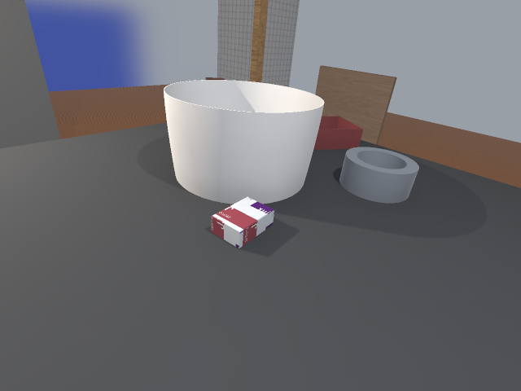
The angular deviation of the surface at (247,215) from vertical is 90°.
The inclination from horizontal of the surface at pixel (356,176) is 90°.
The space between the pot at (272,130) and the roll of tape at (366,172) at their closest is 55 mm.
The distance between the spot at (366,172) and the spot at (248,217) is 202 mm.
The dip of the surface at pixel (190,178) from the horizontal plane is 84°.
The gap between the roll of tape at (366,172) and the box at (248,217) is 163 mm.
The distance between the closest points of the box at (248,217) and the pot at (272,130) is 15 mm.
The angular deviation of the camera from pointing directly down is 61°.
